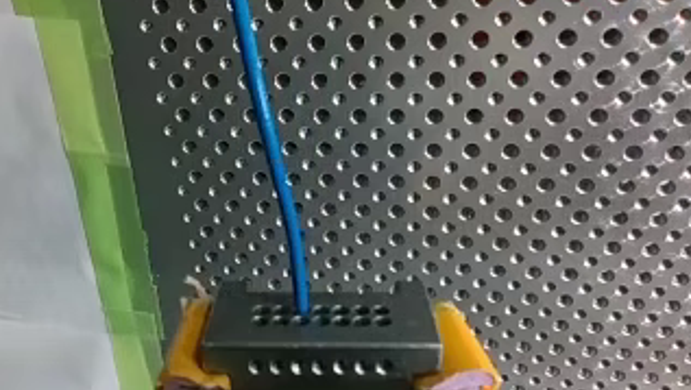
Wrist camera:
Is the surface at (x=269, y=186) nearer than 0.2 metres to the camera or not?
no
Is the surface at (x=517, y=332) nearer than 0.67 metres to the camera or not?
yes
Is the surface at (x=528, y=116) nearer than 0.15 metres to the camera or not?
no
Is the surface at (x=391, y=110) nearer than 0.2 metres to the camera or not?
no
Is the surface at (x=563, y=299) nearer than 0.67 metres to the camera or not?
yes
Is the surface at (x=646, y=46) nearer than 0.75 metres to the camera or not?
yes
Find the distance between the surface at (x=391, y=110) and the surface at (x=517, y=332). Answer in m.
0.172
